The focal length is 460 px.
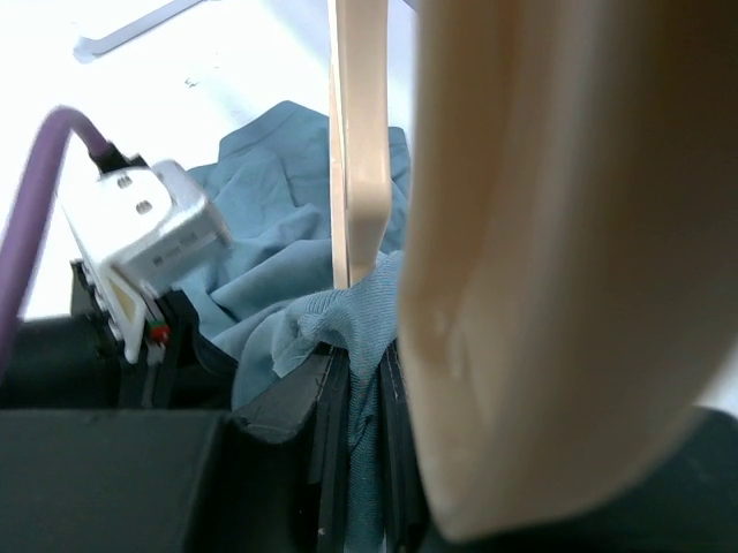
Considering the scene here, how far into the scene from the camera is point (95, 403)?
0.194 metres

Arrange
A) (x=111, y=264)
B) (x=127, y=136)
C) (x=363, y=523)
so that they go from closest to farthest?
(x=363, y=523) < (x=111, y=264) < (x=127, y=136)

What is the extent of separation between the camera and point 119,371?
7.76 inches

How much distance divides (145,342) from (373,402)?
122mm

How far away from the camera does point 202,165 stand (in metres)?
0.470

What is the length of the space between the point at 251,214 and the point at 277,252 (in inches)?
2.46

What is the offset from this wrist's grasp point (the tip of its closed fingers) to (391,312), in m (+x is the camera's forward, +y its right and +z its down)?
(-0.040, 0.006, -0.012)

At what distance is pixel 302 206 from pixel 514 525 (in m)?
0.442

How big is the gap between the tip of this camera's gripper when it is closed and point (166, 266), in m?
0.079

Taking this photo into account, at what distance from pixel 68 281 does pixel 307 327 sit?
16.17 inches

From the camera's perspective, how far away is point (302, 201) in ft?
1.525

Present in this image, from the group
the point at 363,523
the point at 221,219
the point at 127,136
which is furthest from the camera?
the point at 127,136

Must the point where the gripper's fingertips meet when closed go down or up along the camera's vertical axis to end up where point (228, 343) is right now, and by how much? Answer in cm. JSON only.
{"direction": "down", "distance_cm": 2.6}

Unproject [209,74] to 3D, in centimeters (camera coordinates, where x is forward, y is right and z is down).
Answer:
(51.9, -17.9, -23.1)

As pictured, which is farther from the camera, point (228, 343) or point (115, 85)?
point (115, 85)

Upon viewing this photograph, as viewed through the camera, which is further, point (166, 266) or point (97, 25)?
point (97, 25)

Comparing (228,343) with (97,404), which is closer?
(97,404)

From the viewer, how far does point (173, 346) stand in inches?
7.73

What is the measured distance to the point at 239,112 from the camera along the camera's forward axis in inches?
19.94

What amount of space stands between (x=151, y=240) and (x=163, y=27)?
19.78 inches

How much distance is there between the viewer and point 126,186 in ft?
0.542

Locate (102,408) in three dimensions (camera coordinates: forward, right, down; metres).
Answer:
(0.196, -0.115, 0.058)

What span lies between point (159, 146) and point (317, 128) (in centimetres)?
17.0

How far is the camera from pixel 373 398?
102 millimetres

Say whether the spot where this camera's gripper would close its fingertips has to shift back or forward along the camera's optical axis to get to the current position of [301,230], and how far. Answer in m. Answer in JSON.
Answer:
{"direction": "forward", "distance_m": 0.282}

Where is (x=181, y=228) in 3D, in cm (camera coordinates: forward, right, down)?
(16.0, -6.5, -1.6)

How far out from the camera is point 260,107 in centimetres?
51.1
